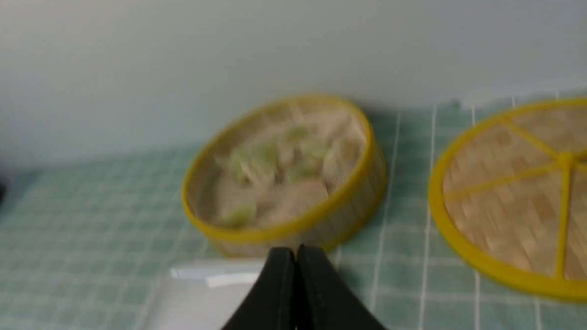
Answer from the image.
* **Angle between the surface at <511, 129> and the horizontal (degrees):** 11
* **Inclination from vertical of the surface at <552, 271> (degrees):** 78
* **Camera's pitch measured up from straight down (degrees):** 51
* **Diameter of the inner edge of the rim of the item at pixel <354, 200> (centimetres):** 24
